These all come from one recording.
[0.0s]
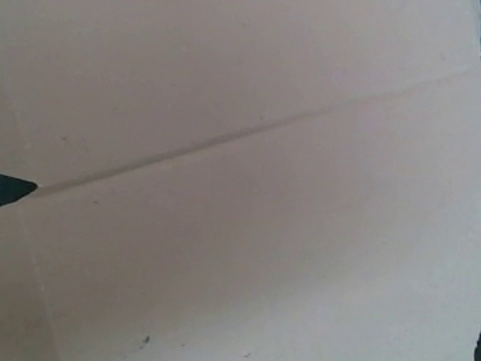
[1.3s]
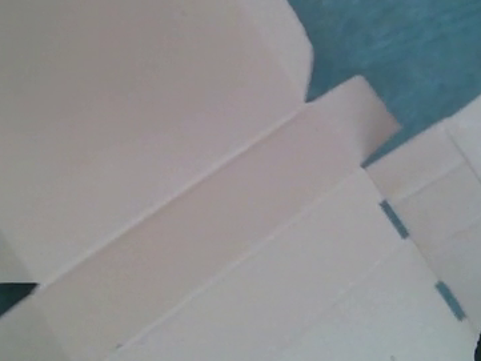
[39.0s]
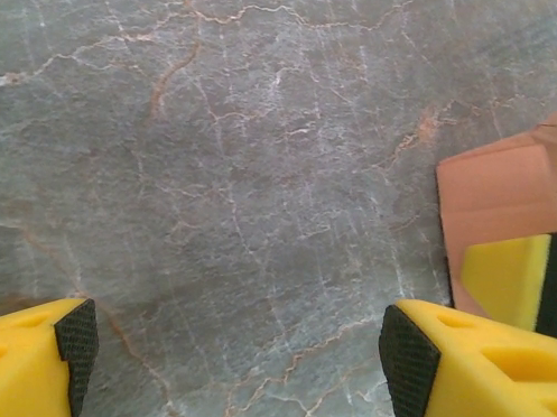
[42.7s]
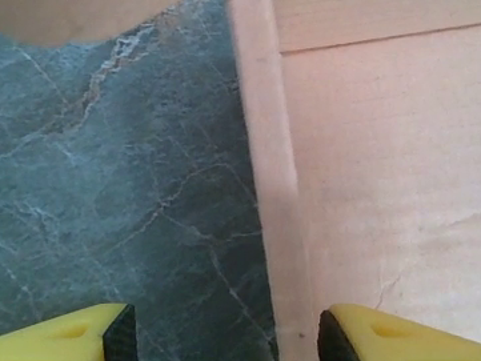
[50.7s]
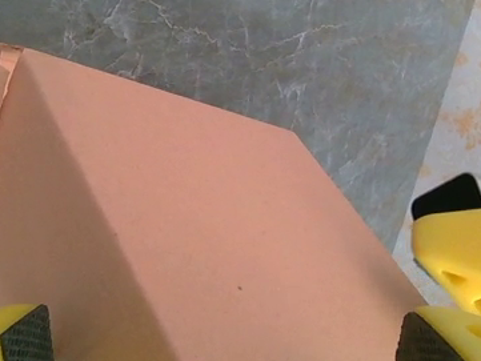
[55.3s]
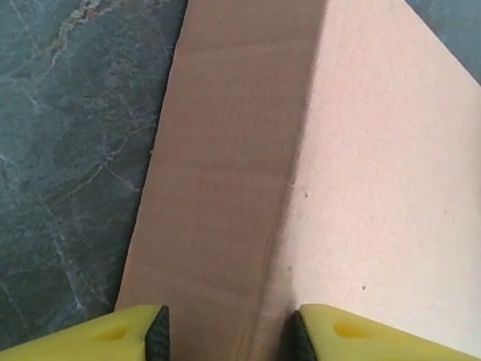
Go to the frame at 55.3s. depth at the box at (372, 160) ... 11 centimeters.
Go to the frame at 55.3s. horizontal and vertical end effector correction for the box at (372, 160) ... Right: 3 centimeters, up: 2 centimeters.
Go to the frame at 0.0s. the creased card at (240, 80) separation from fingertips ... 8 centimeters.
